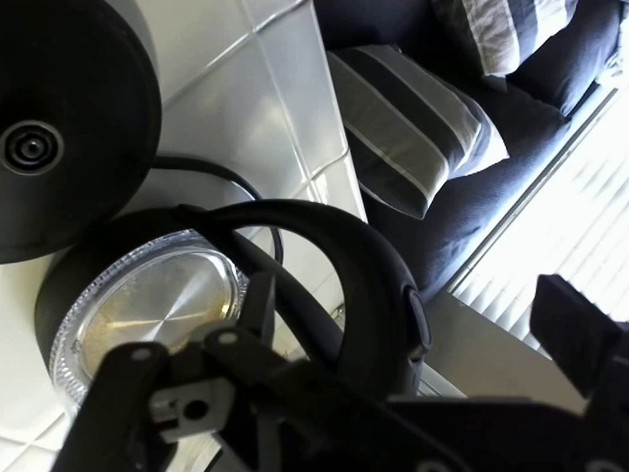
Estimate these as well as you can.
depth to the handle at <369, 281>: 247 mm.
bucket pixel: Bucket not visible.
